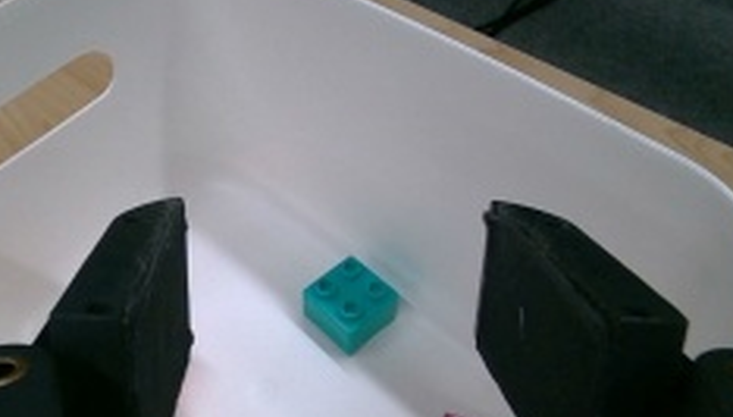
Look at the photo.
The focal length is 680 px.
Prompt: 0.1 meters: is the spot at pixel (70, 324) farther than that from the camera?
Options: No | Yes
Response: No

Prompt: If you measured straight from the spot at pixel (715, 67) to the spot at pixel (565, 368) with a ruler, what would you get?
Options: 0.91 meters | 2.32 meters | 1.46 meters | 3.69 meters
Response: 1.46 meters

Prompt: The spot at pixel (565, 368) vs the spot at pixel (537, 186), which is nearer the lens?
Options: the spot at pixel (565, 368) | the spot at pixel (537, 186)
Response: the spot at pixel (565, 368)

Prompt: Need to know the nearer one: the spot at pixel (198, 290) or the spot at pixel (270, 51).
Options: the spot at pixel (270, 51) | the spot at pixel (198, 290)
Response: the spot at pixel (270, 51)

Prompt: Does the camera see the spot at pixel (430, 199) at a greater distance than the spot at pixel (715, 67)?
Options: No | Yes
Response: No

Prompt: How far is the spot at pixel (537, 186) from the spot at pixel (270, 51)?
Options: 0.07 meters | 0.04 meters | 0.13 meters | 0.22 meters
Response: 0.13 meters

